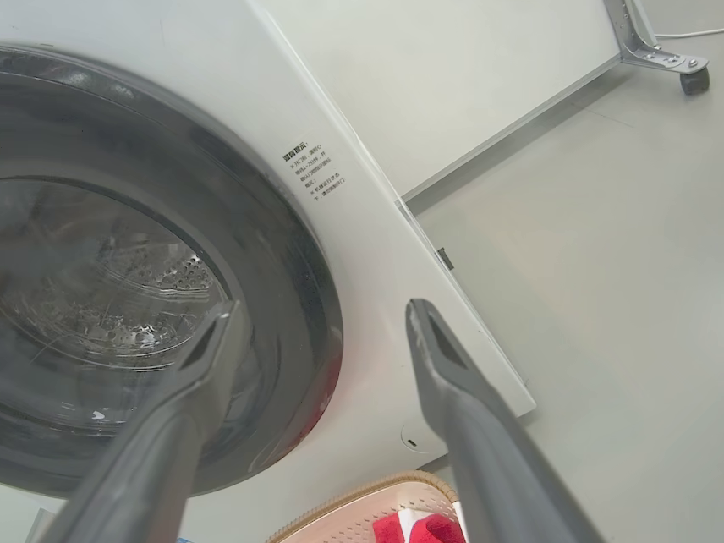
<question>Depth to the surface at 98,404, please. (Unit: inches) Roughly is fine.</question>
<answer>18 inches.</answer>
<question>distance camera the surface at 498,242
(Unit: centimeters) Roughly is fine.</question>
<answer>90 centimeters.</answer>
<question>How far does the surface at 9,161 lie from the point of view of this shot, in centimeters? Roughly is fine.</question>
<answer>30 centimeters.</answer>
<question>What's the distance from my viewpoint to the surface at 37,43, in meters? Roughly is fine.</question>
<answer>0.27 meters.</answer>
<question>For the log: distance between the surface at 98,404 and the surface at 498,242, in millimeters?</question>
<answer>770 millimeters.</answer>
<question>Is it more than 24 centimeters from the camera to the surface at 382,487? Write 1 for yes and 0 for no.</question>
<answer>1</answer>
